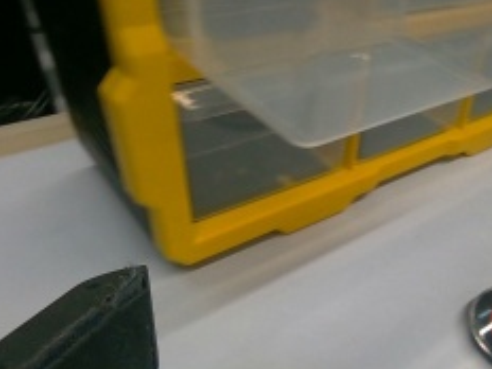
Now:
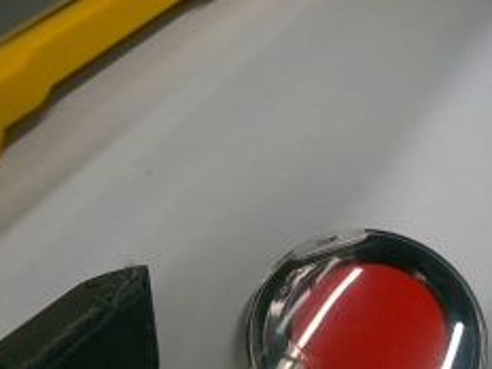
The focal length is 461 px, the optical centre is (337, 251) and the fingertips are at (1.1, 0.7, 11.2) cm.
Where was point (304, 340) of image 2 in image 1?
out of view
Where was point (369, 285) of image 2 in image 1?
out of view
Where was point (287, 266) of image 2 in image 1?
[490, 293]
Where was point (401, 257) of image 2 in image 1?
out of view
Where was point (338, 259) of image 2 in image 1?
out of view
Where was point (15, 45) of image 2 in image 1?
[374, 161]
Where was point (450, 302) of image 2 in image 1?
out of view
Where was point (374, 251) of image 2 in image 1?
out of view
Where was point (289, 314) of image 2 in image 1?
[488, 311]
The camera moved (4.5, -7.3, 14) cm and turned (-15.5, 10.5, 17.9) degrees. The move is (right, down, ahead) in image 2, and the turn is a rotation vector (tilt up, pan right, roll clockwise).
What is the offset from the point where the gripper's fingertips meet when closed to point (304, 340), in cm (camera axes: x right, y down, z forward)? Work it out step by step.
In image 1: out of view, so can't triangulate
Depth by eye ≈ 11.8 cm
Right of the camera = (x − centre x) × depth ÷ focal length = (304 − 337) × 11.8 ÷ 461 = -0.8 cm
Down from the camera = (y − centre y) × depth ÷ focal length = (340 − 251) × 11.8 ÷ 461 = 2.3 cm
Offset = (right, down, depth) − fingertips = (-0.8, 2.3, 11.8) − (1.1, 0.7, 11.2) = (-1.9, 1.6, 0.6) cm
Between the fingers? maybe
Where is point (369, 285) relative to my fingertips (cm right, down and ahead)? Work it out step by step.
In image 1: out of view, so can't triangulate
Depth by eye ≈ 12.6 cm
Right of the camera = (x − centre x) × depth ÷ focal length = (369 − 337) × 12.6 ÷ 461 = 0.9 cm
Down from the camera = (y − centre y) × depth ÷ focal length = (285 − 251) × 12.6 ÷ 461 = 0.9 cm
Offset = (right, down, depth) − fingertips = (0.9, 0.9, 12.6) − (1.1, 0.7, 11.2) = (-0.2, 0.2, 1.4) cm
Between the fingers? maybe
